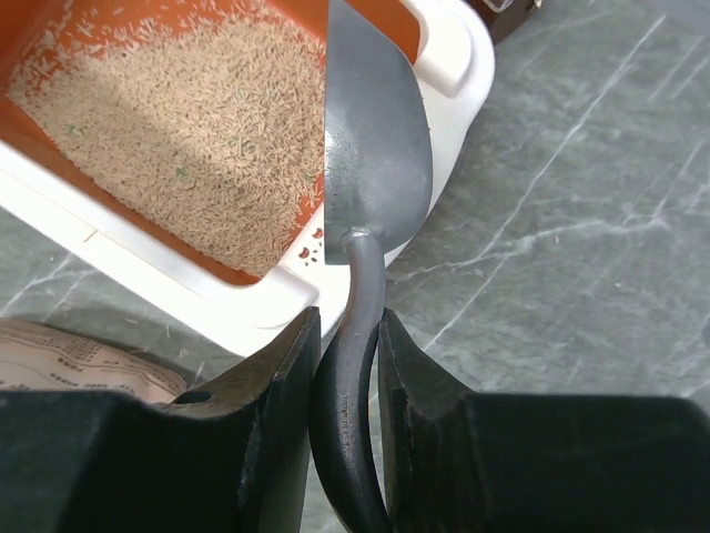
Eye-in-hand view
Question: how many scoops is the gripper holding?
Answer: just one

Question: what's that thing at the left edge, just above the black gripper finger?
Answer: it's a tan bag with printing on it.

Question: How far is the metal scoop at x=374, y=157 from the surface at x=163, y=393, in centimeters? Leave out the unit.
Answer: 25.2

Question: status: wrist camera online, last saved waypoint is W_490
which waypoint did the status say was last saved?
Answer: the last saved waypoint is W_490.

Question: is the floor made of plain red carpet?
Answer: no, it's grey with white marble-like veins

